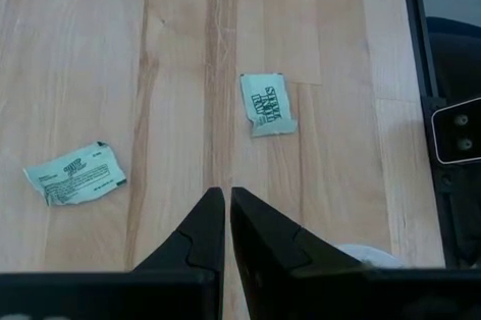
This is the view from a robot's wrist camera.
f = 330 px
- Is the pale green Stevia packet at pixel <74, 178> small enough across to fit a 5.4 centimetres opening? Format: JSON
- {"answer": true}
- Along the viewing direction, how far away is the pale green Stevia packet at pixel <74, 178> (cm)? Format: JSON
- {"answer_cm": 20.3}
